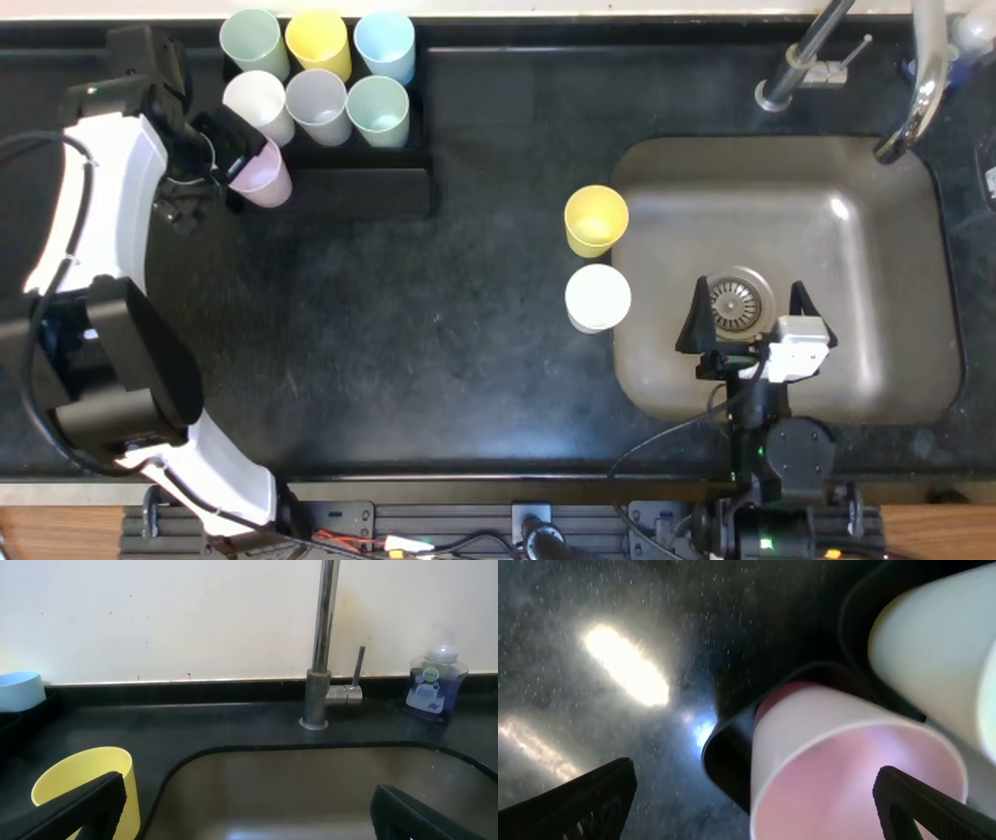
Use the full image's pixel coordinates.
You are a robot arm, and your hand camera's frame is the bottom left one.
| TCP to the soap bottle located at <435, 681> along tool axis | 10.5 inches |
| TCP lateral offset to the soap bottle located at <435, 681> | right 9.8 inches |
